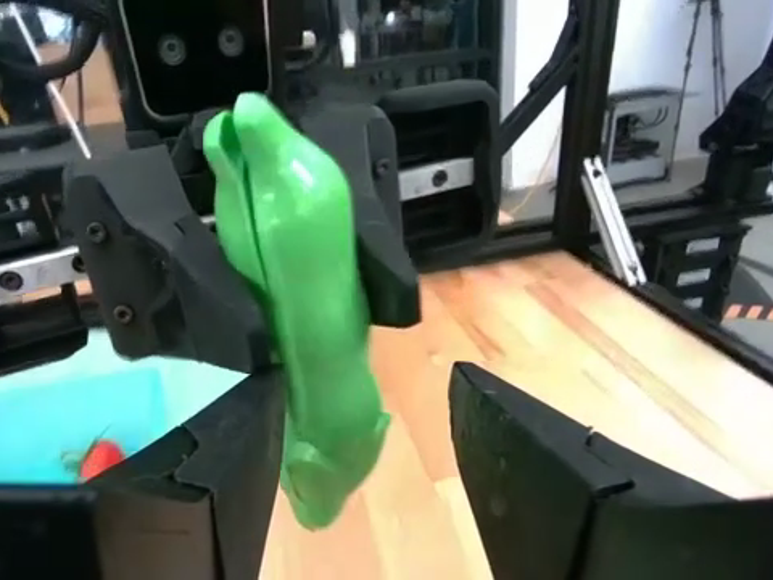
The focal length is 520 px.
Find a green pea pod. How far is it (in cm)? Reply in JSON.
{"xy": [284, 215], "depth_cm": 9.6}
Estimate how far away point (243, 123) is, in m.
0.093
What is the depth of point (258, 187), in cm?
9.8
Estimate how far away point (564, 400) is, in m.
0.403
